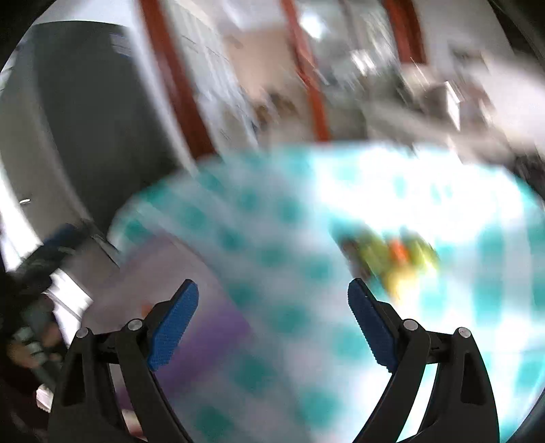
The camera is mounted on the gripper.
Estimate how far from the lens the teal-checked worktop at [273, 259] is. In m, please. 0.466 meters from the camera.
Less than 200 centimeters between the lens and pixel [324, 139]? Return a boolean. True
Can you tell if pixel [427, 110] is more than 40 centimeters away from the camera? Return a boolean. True
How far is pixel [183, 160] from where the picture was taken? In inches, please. 48.5 inches from the camera.
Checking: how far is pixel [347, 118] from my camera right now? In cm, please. That's 127.5 centimeters.
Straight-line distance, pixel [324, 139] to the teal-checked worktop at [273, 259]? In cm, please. Around 111.1 centimeters, point to point.
